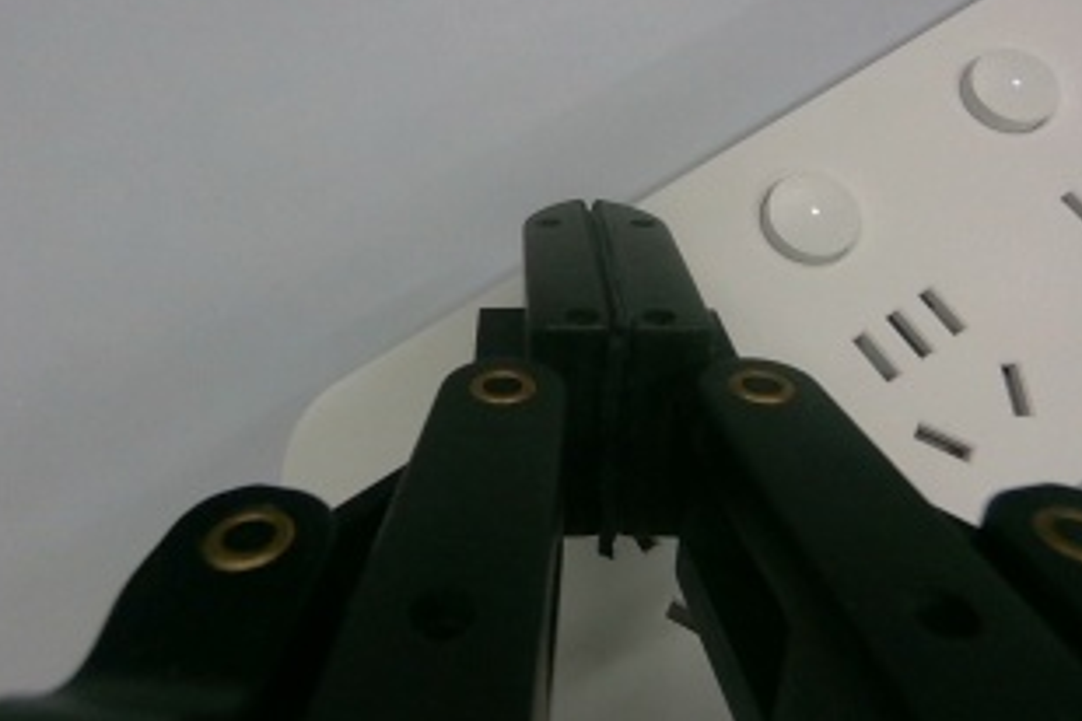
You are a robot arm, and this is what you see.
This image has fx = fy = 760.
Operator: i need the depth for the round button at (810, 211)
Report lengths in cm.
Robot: Close to 11.4 cm.
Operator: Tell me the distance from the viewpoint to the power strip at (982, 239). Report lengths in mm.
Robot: Looks like 114 mm.
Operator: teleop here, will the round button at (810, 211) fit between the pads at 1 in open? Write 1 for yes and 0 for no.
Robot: 1
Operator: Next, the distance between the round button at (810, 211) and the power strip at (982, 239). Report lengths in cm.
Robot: I get 2.6 cm.
